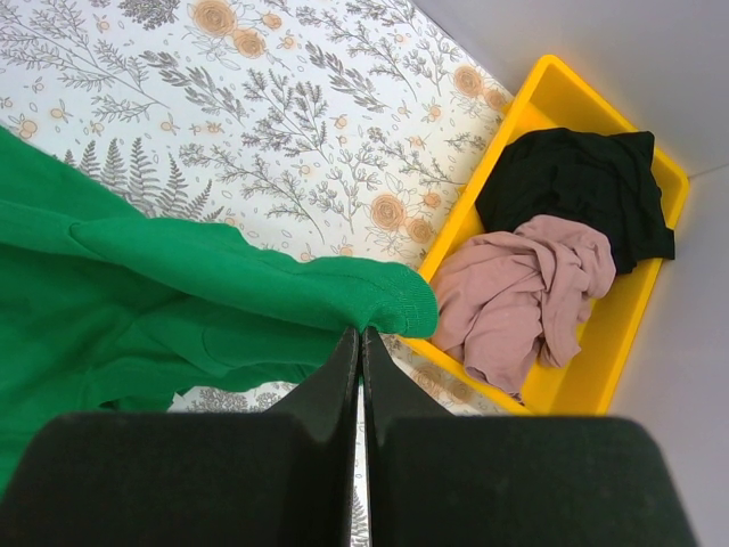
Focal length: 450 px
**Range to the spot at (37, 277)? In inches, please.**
13.4 inches

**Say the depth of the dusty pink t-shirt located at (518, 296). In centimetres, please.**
44.4 centimetres

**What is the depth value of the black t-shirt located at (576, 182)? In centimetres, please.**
49.3 centimetres

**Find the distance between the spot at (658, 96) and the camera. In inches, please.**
19.2 inches

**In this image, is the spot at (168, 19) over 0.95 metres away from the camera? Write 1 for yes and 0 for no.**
0

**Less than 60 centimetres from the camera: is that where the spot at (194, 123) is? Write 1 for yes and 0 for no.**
1

